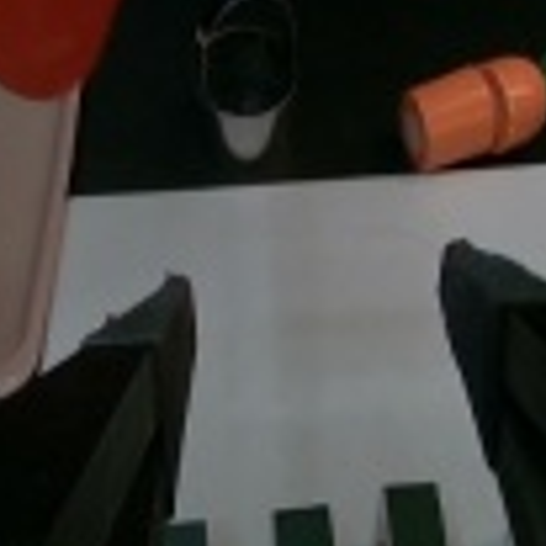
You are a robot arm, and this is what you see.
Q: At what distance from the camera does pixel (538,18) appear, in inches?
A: From the viewpoint of this photo, pixel (538,18) is 17.5 in away.
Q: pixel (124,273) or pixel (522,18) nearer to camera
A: From the camera's viewpoint, the closer of pixel (124,273) and pixel (522,18) is pixel (124,273).
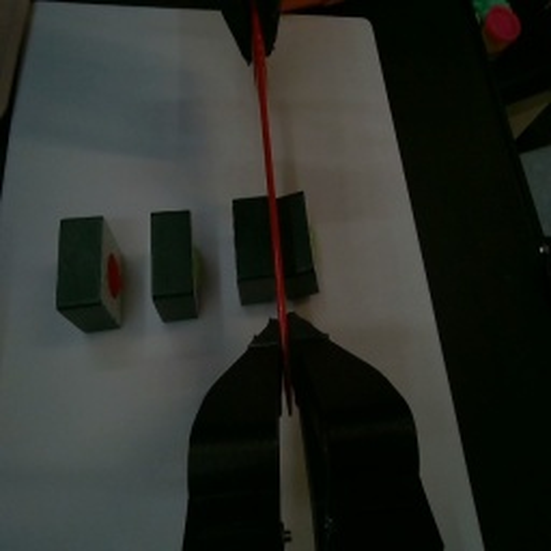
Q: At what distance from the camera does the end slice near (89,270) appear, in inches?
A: From the viewpoint of this photo, the end slice near (89,270) is 5.7 in away.
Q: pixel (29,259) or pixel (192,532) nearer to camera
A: From the camera's viewpoint, the closer of pixel (29,259) and pixel (192,532) is pixel (192,532).
